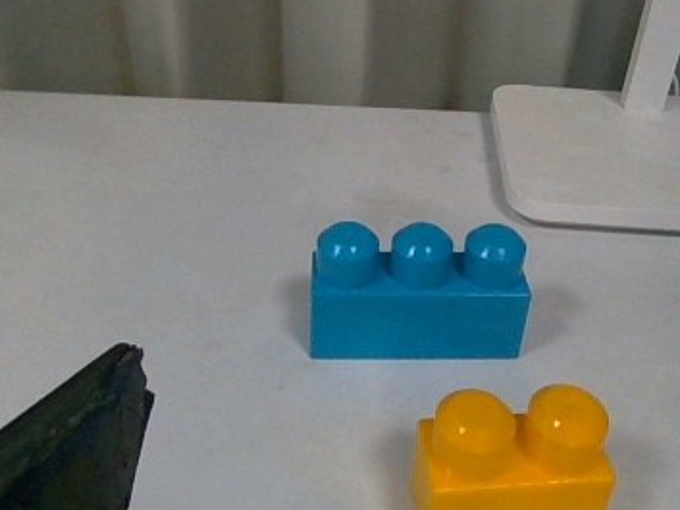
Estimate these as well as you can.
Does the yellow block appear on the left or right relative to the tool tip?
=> Right.
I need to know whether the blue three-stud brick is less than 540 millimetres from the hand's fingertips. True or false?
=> True.
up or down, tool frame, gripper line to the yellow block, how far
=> 129 millimetres down.
